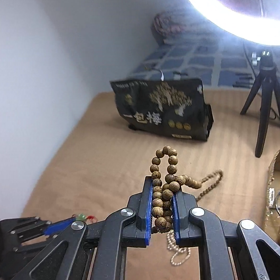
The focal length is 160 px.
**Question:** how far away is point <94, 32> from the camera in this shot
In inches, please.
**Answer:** Close to 23.0 in.

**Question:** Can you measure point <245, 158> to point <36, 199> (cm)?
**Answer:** About 60.3 cm, straight-line.

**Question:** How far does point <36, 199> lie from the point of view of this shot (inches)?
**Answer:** Estimated at 16.8 in.

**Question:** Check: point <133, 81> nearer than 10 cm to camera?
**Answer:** no

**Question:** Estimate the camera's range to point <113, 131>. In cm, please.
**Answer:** 49.0 cm, roughly.

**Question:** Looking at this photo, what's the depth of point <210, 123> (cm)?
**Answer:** It's 34.9 cm away.

